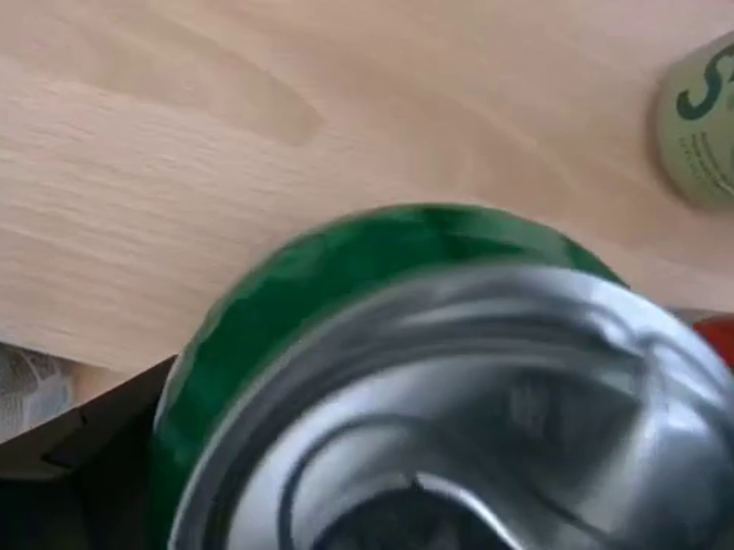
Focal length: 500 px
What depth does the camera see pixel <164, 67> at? ~16.1 cm
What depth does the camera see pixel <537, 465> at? ~6.3 cm
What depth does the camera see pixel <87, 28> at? ~15.6 cm
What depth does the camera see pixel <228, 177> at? ~16.7 cm
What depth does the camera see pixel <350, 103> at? ~17.3 cm
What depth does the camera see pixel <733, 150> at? ~16.7 cm
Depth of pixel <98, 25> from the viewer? ~15.7 cm
